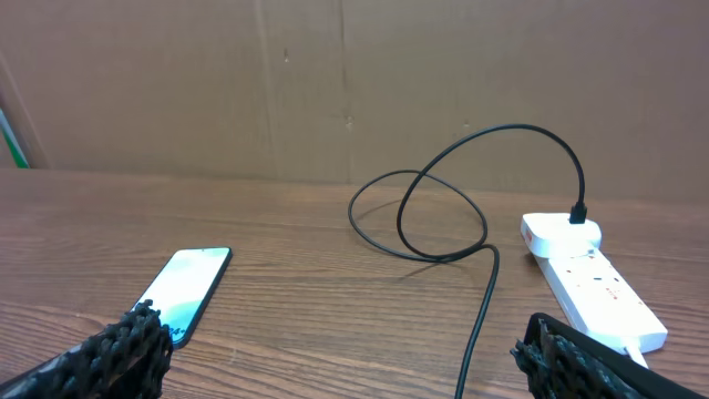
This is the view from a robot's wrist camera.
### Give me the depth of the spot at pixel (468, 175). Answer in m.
It's about 0.595 meters away.

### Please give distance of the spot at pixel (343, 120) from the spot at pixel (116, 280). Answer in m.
About 0.399 meters, straight-line.

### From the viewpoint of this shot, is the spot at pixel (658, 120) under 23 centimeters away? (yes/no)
No

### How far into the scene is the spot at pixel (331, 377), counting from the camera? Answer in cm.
Close to 29.3 centimeters.

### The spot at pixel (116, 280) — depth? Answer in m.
I'd estimate 0.430 meters.

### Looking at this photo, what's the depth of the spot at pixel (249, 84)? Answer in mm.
About 629 millimeters from the camera.

